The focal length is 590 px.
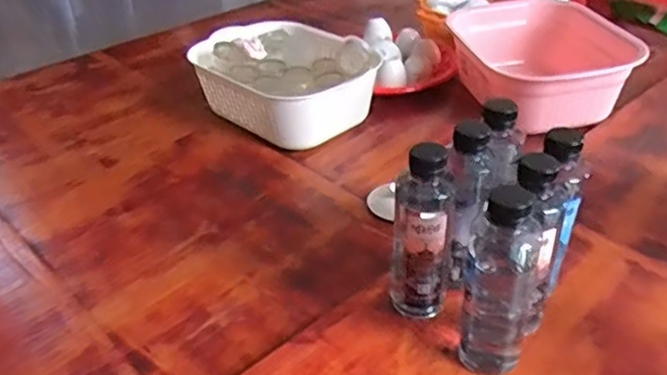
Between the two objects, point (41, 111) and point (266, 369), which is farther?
point (41, 111)

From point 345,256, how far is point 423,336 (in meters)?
0.152

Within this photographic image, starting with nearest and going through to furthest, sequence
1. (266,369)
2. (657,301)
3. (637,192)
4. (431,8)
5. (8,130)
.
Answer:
(266,369)
(657,301)
(637,192)
(8,130)
(431,8)

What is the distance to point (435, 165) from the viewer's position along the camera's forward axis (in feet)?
1.615

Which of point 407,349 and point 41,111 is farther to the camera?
point 41,111

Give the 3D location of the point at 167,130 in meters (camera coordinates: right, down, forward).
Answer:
(-0.269, -0.092, 0.962)

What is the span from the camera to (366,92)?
2.918ft

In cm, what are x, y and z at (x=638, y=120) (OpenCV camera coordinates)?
(45.2, -10.0, 88.4)

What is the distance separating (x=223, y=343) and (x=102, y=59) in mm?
843

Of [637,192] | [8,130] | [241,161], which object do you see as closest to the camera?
[637,192]

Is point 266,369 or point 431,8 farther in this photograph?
point 431,8

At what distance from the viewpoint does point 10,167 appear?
87.5 cm

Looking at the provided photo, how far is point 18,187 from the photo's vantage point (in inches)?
32.78

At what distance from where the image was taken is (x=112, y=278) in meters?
0.666

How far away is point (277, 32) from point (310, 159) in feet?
0.906

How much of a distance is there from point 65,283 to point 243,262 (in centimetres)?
20.0

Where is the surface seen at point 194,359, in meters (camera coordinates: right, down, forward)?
(-0.134, 0.165, 0.561)

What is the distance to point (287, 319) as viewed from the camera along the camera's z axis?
599 millimetres

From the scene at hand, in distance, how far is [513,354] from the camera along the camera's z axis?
0.513 m

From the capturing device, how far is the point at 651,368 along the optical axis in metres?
0.516

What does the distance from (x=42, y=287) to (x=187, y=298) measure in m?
0.174

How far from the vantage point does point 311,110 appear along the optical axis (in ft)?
2.677

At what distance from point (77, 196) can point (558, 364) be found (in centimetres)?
63.6
